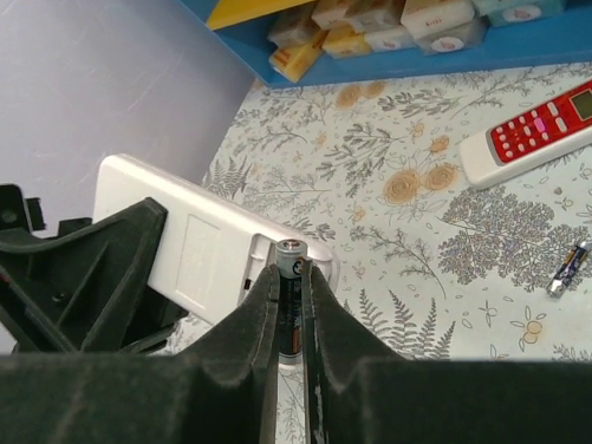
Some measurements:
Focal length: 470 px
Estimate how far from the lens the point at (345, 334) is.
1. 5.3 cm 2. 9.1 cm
2

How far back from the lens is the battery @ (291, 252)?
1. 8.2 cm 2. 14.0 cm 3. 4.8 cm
2

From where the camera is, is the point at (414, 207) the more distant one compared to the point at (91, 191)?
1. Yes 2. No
2

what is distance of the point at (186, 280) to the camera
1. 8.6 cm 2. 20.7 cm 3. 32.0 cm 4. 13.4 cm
2

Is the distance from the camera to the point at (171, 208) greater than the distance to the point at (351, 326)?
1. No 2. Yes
2

